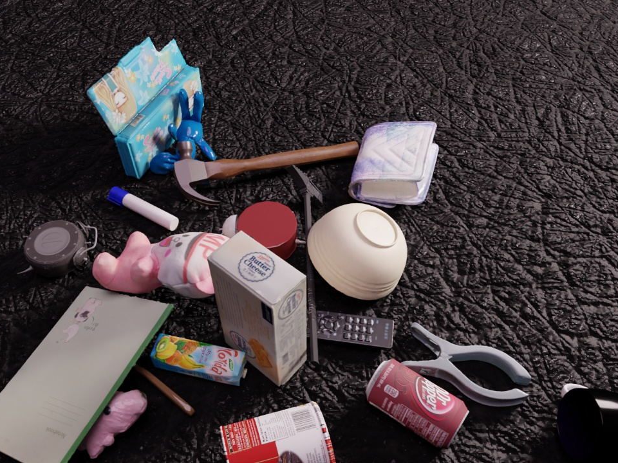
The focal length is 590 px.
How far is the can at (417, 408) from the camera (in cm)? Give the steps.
Edge pixels: (372, 375), (458, 429)
Real span across the view ≈ 12.5 cm
Span in pixels = √((458 − 372)² + (429 − 375)²) = 102 px
Depth = focal length × real span ÷ span in pixels = 590 × 12.5 ÷ 102 = 72.3 cm
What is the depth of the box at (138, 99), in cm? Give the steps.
Edge pixels: (116, 145), (198, 69)
Real span across the view ≈ 19.6 cm
Span in pixels = √((198 − 116)² + (145 − 69)²) = 112 px
Depth = focal length × real span ÷ span in pixels = 590 × 19.6 ÷ 112 = 103.2 cm
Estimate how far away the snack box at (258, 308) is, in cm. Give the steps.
Edge pixels: (238, 232), (281, 385)
Real span across the view ≈ 19.8 cm
Span in pixels = √((281 − 238)² + (385 − 232)²) = 159 px
Depth = focal length × real span ÷ span in pixels = 590 × 19.8 ÷ 159 = 73.5 cm
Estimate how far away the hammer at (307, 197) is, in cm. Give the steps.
Edge pixels: (293, 165), (317, 363)
Real span across the view ≈ 29.1 cm
Span in pixels = √((317 − 293)² + (363 − 165)²) = 199 px
Depth = focal length × real span ÷ span in pixels = 590 × 29.1 ÷ 199 = 86.3 cm
